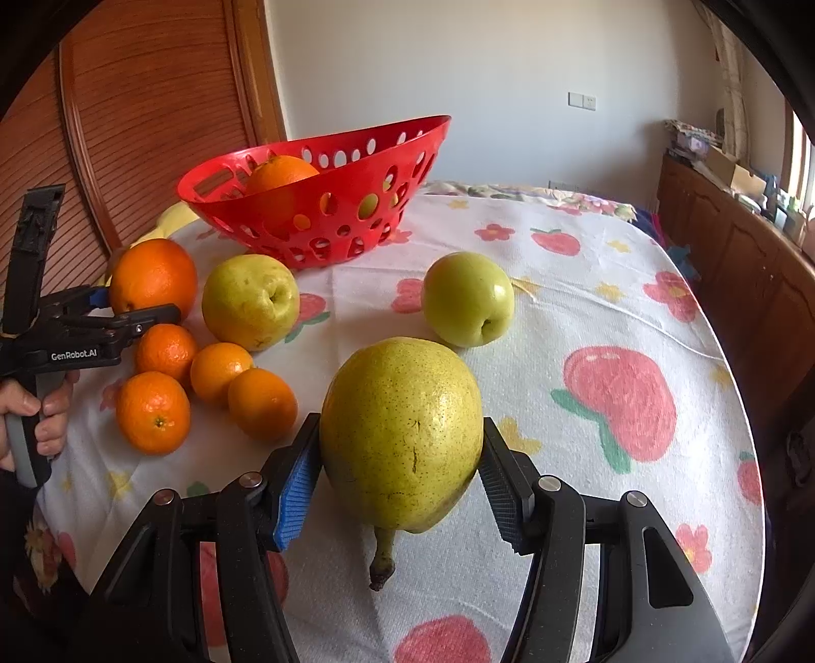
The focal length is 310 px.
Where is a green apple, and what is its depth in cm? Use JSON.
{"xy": [468, 298], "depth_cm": 14.5}
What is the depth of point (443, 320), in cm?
15.8
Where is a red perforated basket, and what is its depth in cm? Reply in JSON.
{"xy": [315, 222], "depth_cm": 18.7}
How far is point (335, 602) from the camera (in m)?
0.086
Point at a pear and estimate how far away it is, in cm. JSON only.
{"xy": [400, 422], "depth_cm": 8.4}
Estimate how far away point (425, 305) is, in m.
0.171
